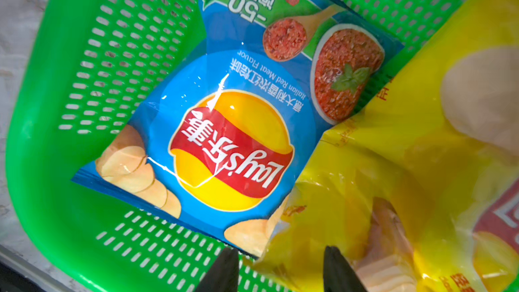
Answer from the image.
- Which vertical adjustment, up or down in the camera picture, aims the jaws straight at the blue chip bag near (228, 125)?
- Up
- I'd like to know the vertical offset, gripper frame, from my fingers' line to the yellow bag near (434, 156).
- Up: 23 mm
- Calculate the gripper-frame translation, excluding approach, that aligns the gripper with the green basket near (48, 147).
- Left: 153 mm, up: 13 mm
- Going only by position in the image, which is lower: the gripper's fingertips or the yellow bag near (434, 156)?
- The gripper's fingertips
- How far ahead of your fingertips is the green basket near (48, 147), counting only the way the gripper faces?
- Roughly 63 mm
